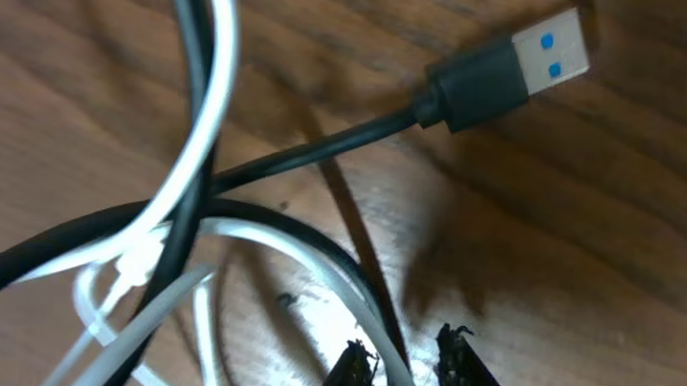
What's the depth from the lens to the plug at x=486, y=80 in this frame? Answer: I'd say 9.6 centimeters.
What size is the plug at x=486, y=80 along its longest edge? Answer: About 4.0 centimeters, I think.
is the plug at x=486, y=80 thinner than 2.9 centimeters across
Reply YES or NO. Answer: YES
